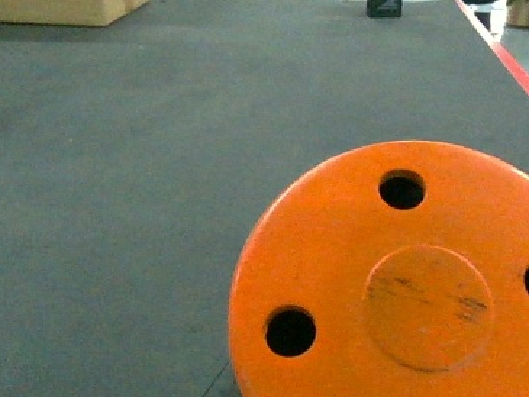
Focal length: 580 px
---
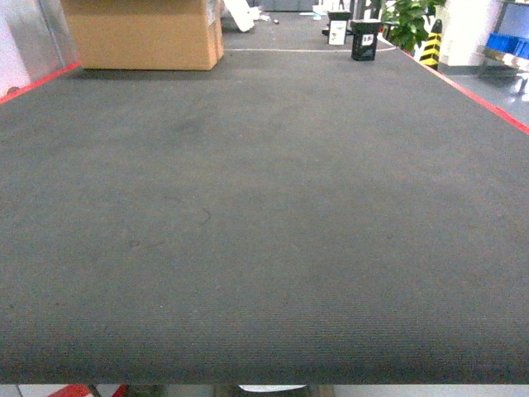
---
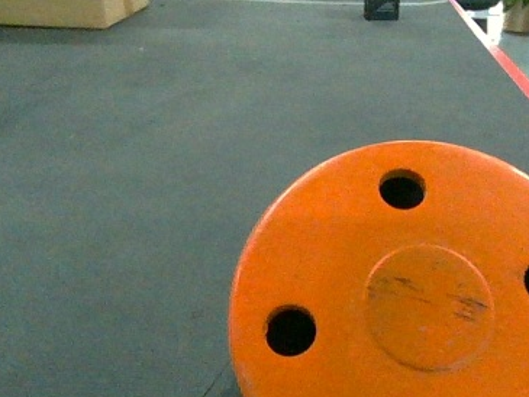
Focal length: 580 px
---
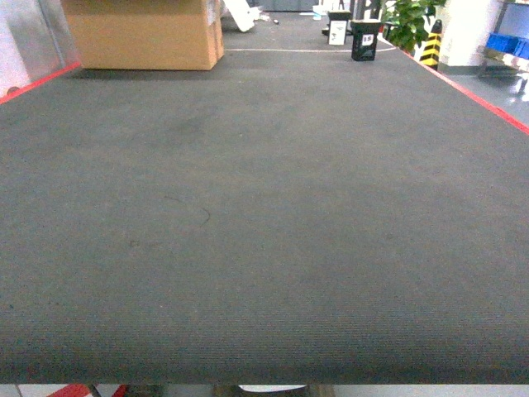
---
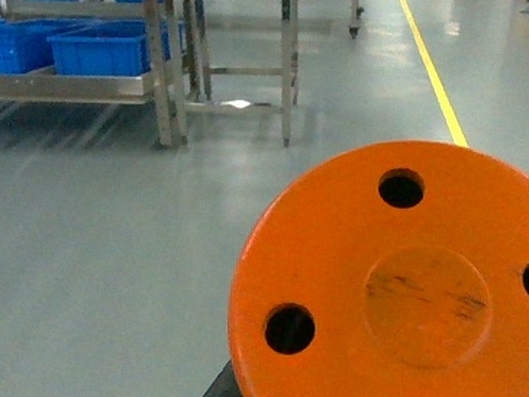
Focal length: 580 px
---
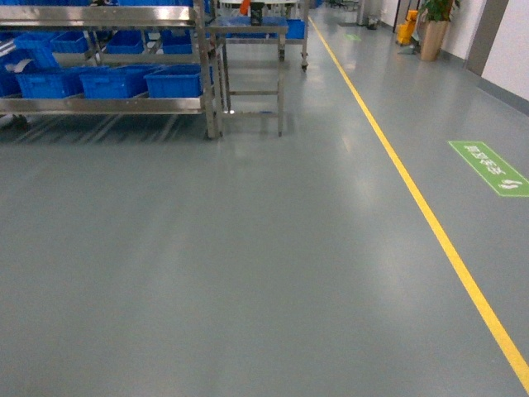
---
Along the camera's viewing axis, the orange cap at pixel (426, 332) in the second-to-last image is 6.5 centimeters out.
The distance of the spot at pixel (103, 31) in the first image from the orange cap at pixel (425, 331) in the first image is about 121.5 centimeters.
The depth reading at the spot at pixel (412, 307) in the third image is 6.5 centimeters.
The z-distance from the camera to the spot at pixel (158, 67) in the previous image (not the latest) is 244.1 centimeters.
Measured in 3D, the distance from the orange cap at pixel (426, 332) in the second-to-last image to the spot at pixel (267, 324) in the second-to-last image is 1.8 centimeters.
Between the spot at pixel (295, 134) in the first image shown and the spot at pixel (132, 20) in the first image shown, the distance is 66.0 centimeters.
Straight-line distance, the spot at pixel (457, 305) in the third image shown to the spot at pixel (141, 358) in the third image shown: 36.4 centimeters.
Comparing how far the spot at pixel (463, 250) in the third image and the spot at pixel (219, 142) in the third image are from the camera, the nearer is the spot at pixel (463, 250) in the third image.
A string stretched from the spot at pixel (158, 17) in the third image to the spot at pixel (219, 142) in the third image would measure 68.9 centimeters.
